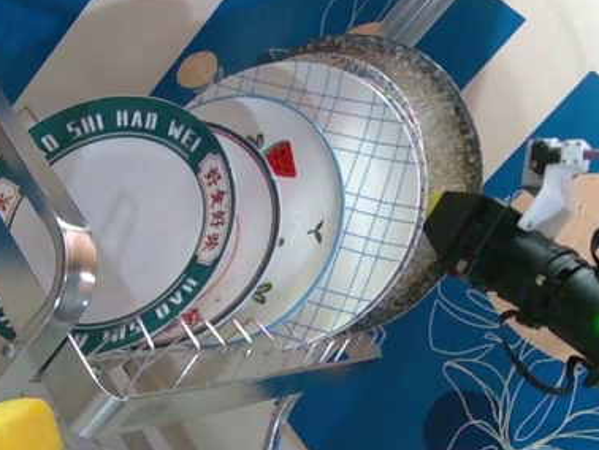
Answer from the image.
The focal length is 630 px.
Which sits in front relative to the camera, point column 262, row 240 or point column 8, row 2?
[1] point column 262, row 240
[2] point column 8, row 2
[1] point column 262, row 240
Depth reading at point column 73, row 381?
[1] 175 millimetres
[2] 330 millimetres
[2] 330 millimetres
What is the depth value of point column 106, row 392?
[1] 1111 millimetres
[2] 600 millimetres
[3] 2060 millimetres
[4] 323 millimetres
[4] 323 millimetres
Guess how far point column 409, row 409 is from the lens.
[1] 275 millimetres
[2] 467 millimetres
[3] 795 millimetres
[3] 795 millimetres
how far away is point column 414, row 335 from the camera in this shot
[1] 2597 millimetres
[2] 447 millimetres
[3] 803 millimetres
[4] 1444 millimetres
[3] 803 millimetres
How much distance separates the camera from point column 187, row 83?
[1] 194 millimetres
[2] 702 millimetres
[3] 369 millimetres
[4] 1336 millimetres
[2] 702 millimetres
